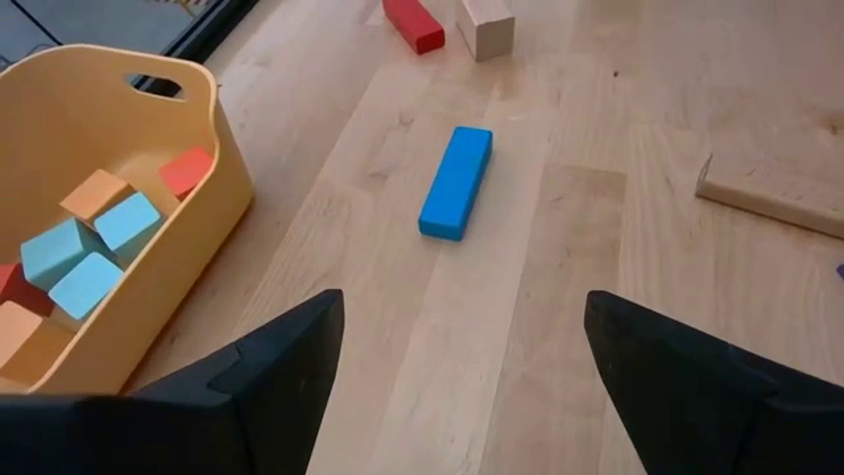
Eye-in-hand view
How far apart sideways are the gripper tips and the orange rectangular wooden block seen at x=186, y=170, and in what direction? 151 millimetres to the left.
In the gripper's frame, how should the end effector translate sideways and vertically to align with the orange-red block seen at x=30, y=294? 225 millimetres to the left, 50 millimetres down.
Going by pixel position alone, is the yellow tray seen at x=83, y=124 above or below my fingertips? Above.
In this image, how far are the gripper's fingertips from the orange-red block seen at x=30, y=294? 256 millimetres.
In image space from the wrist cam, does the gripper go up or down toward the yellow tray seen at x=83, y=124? Up.
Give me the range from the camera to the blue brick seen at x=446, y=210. 237 millimetres.
